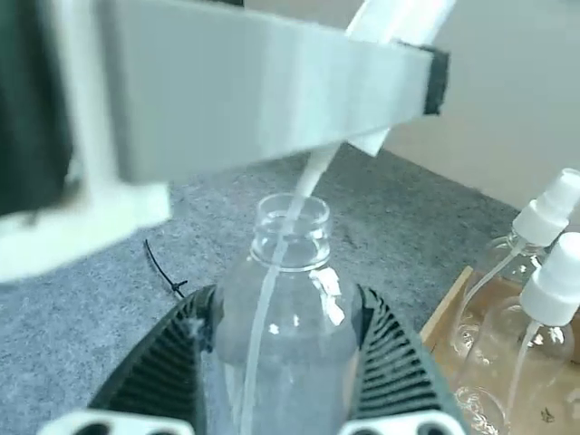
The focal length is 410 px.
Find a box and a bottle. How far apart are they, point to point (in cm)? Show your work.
Box: pixel (556, 412), depth ≈ 25.9 cm
Bottle: pixel (301, 387), depth ≈ 11.0 cm
Gap across the image ≈ 18.1 cm
Depth gap = 25.9 - 11.0 = 14.9 cm
Total distance = √(gap across the image² + depth gap²) = √(18.1² + 14.9²) = 23.4 cm
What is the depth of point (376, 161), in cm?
52.9
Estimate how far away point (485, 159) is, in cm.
46.5
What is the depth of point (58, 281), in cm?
33.2
